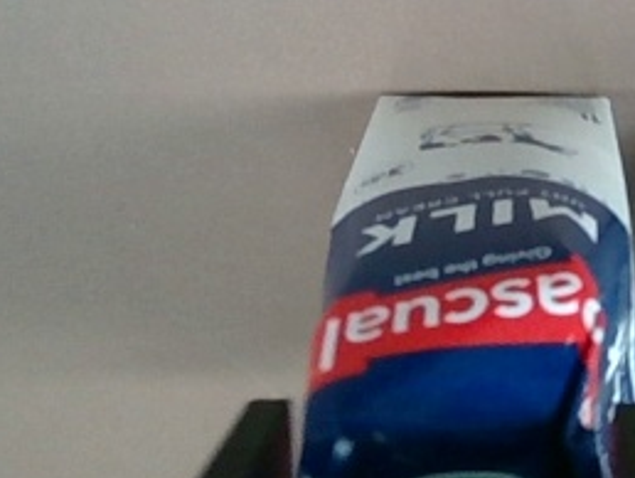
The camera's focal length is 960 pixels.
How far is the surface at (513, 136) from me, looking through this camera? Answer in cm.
around 23.6 centimeters

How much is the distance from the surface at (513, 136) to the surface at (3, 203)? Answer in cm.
around 18.5 centimeters

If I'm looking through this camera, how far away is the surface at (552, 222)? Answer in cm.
around 18.2 centimeters

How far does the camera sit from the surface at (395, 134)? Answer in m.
around 0.257 meters

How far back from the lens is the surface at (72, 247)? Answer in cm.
around 34.6 centimeters

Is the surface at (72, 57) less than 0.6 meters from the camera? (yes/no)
yes

